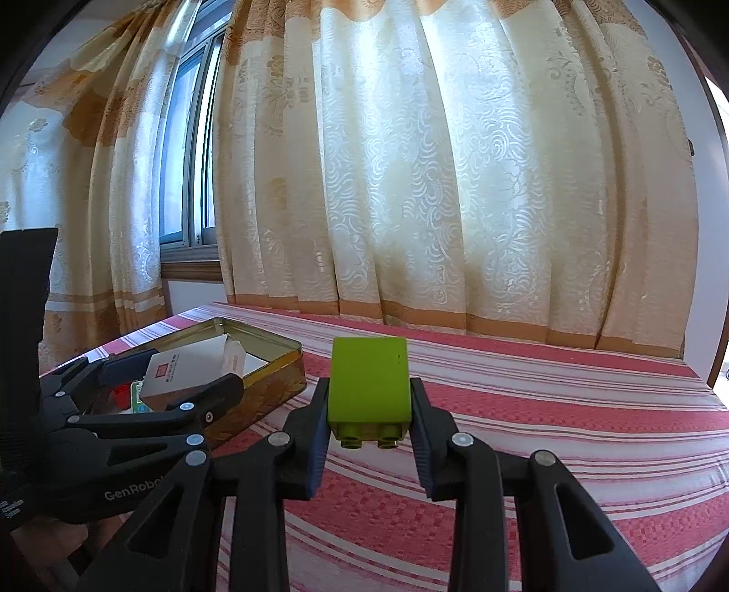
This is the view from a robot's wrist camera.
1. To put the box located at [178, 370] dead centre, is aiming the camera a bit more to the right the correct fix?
no
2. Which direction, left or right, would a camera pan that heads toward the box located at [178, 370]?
left
